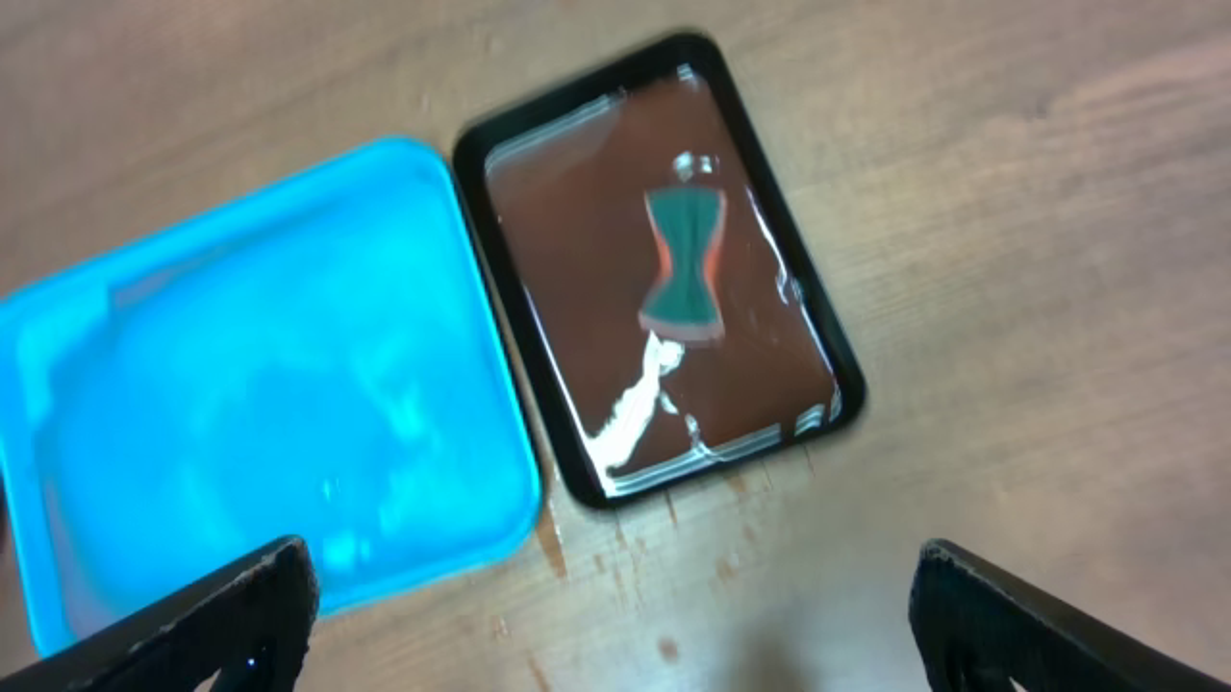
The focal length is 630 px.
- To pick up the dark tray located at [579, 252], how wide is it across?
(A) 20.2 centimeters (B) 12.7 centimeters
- (A)
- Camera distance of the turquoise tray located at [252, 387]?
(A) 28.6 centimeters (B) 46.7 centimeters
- (B)
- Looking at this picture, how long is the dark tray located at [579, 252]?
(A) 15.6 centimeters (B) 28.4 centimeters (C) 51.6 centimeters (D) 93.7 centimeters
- (B)
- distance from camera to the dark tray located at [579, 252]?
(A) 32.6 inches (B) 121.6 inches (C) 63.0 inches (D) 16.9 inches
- (D)
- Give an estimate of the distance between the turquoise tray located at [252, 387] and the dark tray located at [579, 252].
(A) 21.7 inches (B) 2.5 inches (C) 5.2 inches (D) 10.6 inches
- (D)
